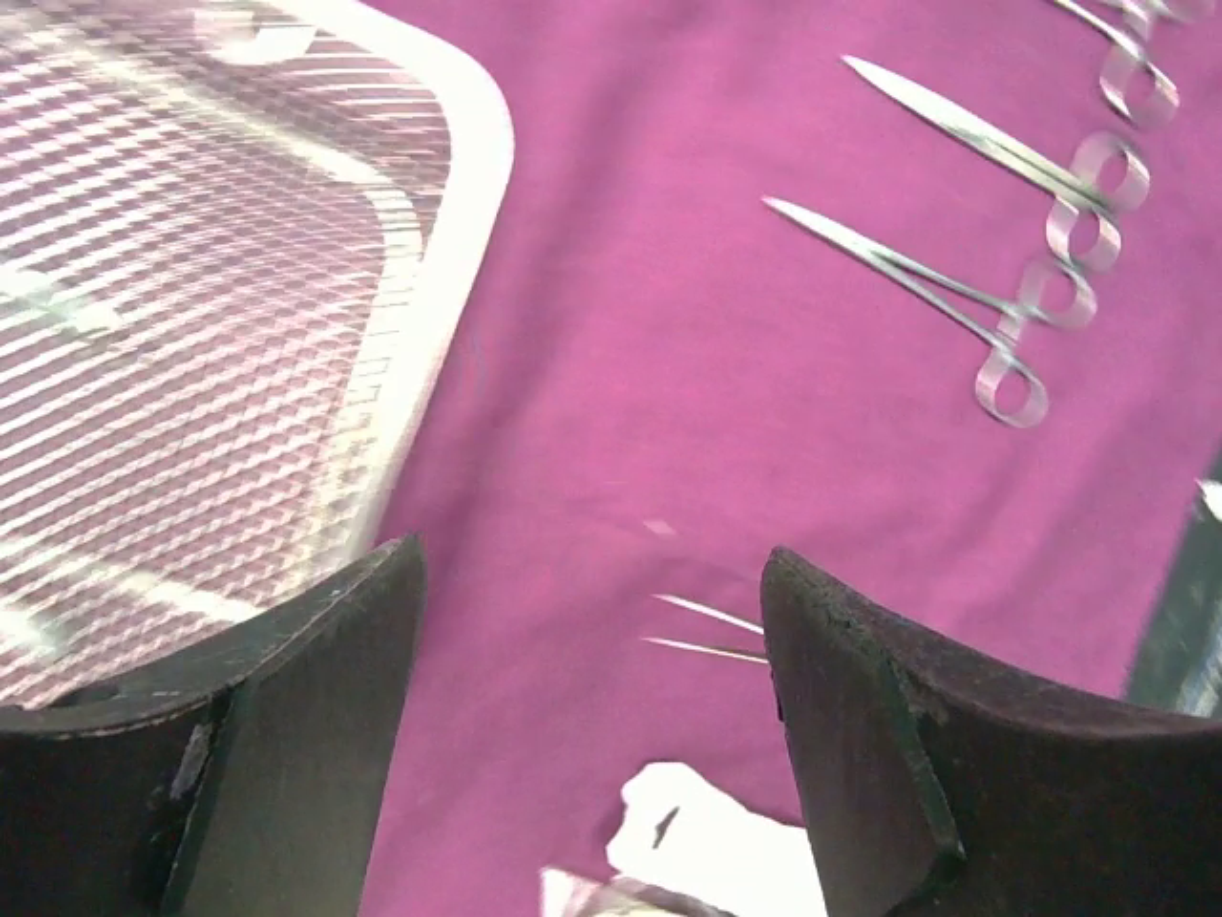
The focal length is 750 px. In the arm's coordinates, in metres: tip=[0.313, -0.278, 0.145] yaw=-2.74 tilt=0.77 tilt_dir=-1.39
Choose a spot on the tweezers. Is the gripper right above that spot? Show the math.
Tweezers: pixel (673, 600)
Spot straight below the gripper: (519, 474)
Error right in the image ≈ 0.058 m
Error up in the image ≈ -0.051 m
Image right, in the arm's axes = (cos(yaw), sin(yaw)) = (cos(-2.74), sin(-2.74)) = (-0.920, -0.391)
Image up, in the arm's axes = (-sin(yaw), cos(yaw)) = (0.391, -0.920)
Move = error right · image right + error up · image up = 0.058 · (-0.920, -0.391) + (-0.051) · (0.391, -0.920) = (-0.073, 0.024) m
Goal = tip + move = (0.313, -0.278) + (-0.073, 0.024) = (0.240, -0.254) m
Distance to move = √((-0.073)² + 0.024²) = 0.077 m
Lined up (within 0.02 m)? 0.077 ≥ 0.02, so no
